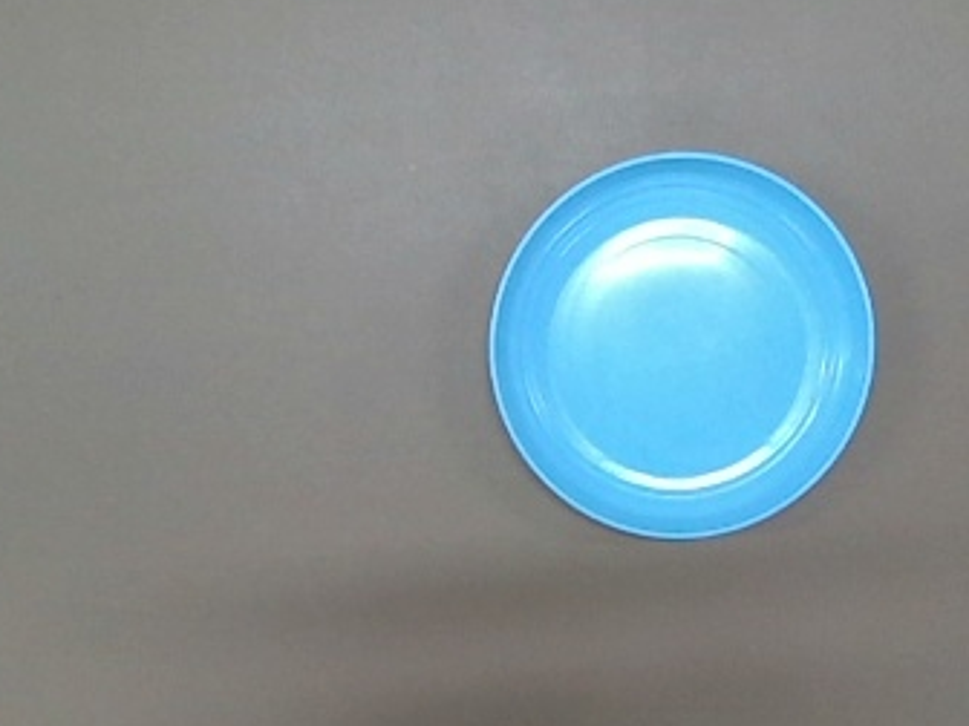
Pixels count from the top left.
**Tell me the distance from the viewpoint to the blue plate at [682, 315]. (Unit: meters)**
0.589

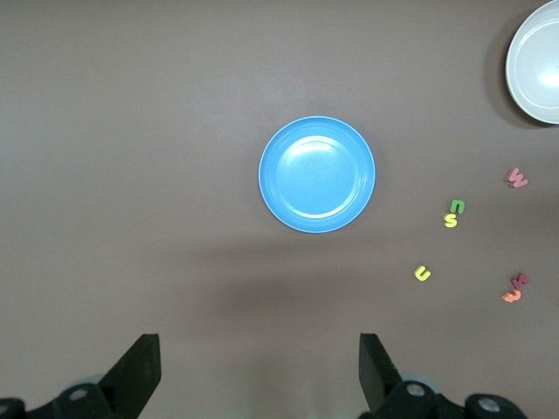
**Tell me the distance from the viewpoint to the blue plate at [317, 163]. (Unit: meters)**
0.589

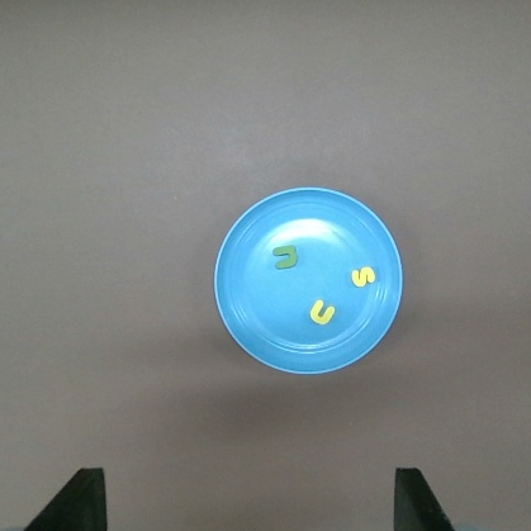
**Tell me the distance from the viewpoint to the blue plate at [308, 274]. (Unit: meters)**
0.533

